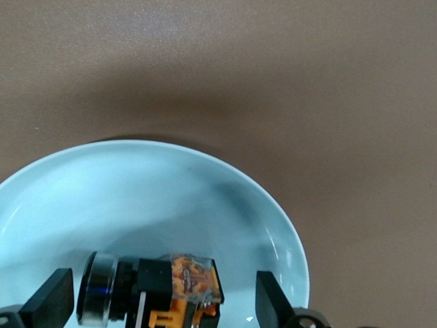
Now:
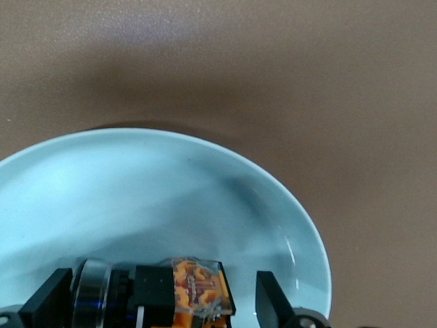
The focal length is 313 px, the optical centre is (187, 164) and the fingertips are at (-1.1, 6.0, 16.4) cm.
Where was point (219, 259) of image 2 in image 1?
[212, 256]
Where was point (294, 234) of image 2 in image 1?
[278, 237]
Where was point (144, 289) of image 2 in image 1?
[146, 278]
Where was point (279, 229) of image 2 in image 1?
[266, 232]
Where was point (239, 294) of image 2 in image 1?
[228, 287]
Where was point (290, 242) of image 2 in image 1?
[275, 243]
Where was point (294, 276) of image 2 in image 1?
[277, 272]
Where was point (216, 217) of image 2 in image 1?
[210, 220]
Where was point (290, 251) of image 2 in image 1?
[274, 252]
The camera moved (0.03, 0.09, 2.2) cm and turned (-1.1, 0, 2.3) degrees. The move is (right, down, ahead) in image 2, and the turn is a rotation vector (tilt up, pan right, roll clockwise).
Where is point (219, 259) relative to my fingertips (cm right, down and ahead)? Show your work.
In image 1: (212, 256)
Lens distortion: small, but the parallax is too slight for a reliable depth
Depth by eye ≈ 15.7 cm
Right of the camera = (x - centre x) · depth / focal length = (219 - 187) · 15.7 / 313 = 1.6 cm
Down from the camera = (y - centre y) · depth / focal length = (259 - 164) · 15.7 / 313 = 4.8 cm
Offset = (right, down, depth) - fingertips = (1.6, 4.8, 15.7) - (-1.1, 6.0, 16.4) = (2.7, -1.2, -0.7) cm
Between the fingers? maybe
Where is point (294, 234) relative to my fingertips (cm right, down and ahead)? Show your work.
In image 1: (278, 237)
Lens distortion: small
Without the rotation = (278, 237) rotated by (1.1, 0, -2.3) degrees = (280, 227)
Parallax in x = 280 - 294 = -14 px
Pixels from centre = 280 - 187 = 93 px
Depth = (focal length · move right - pixels from centre · move ahead) / parallax = (313 · 0.03 - 93 · 2.2) / (-14) = (9.39 - 204.6) / (-14) = -195.21 / (-14) = 13.9 cm
Right of the camera = (x - centre x) · depth / focal length = (294 - 187) · 13.9 / 313 = 4.8 cm
Down from the camera = (y - centre y) · depth / focal length = (234 - 164) · 13.9 / 313 = 3.1 cm
Offset = (right, down, depth) - fingertips = (4.8, 3.1, 13.9) - (-1.1, 6.0, 16.4) = (5.9, -2.9, -2.5) cm
Between the fingers? no
